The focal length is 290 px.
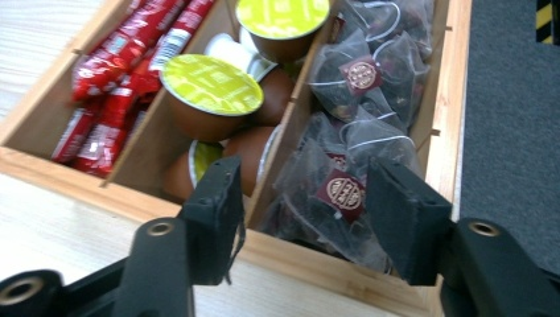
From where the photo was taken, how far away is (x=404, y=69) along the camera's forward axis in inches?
6.42

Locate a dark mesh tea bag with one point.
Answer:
(340, 192)

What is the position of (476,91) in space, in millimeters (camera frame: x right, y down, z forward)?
(716, -242, 1038)

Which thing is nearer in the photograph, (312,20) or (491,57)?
(312,20)

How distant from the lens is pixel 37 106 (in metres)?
0.160

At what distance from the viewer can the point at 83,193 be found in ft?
0.436

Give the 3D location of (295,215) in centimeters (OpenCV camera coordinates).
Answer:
(0.7, 2.5, 12.6)

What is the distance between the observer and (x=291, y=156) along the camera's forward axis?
16.0 cm

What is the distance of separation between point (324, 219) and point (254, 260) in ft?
0.108

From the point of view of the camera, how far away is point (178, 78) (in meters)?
0.140

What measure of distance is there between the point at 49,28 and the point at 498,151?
1163 mm

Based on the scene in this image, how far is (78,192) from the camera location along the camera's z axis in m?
0.133

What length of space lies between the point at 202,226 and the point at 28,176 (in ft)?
0.411

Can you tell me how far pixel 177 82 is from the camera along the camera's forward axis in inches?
5.41

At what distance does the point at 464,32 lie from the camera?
0.160 meters

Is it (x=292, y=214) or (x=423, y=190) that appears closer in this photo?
(x=423, y=190)

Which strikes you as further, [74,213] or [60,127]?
[74,213]

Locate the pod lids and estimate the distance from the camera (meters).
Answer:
(213,82), 0.149 meters

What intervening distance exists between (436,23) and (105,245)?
0.269 metres
